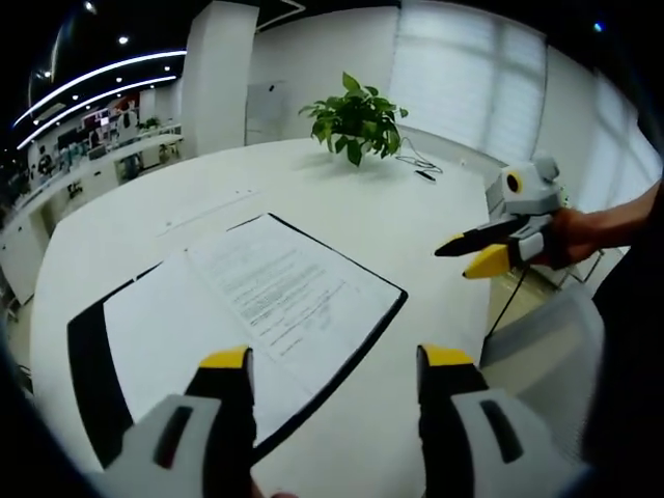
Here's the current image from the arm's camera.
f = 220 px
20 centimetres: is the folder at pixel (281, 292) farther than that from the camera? yes
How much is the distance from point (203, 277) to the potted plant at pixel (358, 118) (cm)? approx. 72.4 centimetres
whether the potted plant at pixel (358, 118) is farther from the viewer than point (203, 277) yes
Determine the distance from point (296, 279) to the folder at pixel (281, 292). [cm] approx. 2.9 centimetres
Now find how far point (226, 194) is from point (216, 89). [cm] approx. 248.6 centimetres
